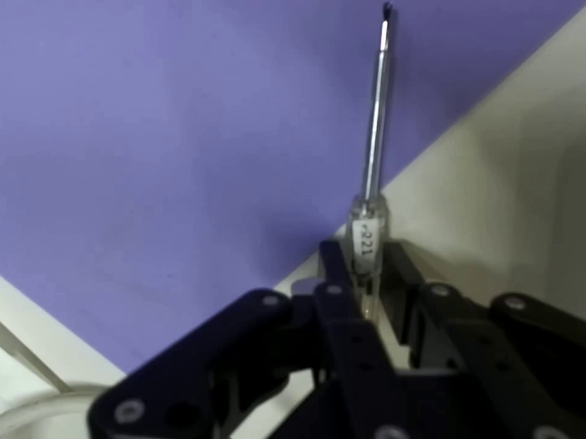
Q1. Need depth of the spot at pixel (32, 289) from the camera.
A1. 185 mm.

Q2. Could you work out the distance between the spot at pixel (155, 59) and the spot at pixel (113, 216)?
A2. 62 mm.

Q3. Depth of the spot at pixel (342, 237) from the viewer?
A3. 176 mm.

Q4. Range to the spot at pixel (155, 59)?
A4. 157 mm.

